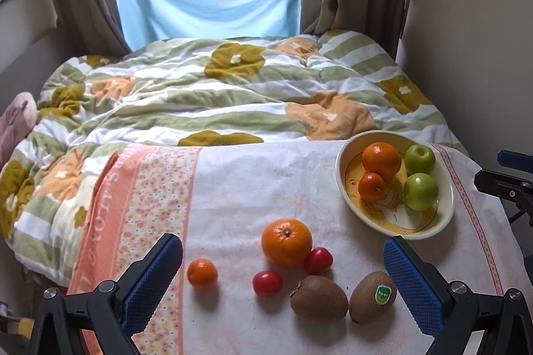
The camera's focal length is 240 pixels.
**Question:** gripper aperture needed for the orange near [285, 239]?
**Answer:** 6 centimetres

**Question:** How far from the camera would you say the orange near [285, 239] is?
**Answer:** 25 centimetres

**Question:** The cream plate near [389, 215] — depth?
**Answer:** 31 centimetres

